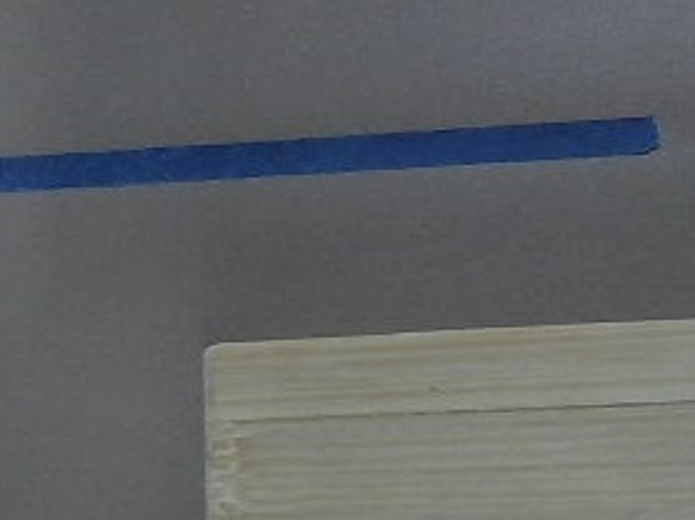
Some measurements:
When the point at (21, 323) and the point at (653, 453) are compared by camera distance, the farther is the point at (21, 323).
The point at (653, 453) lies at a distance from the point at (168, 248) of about 13.8 cm.
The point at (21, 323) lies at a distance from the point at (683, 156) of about 18.2 cm.
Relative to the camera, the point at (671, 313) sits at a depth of 29.2 cm.
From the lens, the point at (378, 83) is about 31.0 cm away.
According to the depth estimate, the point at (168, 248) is 31.6 cm from the camera.
